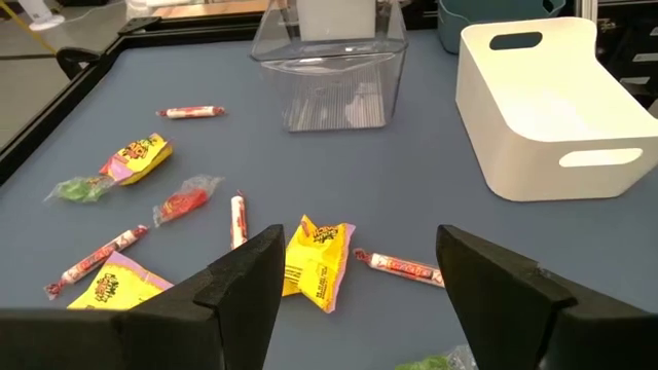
distance camera to the yellow packet at <317, 261>:
0.259 m
point <535, 201> or point <482, 58> in front:
point <535, 201>
the pink-red stick at <401, 268> depth estimate:
0.266 m
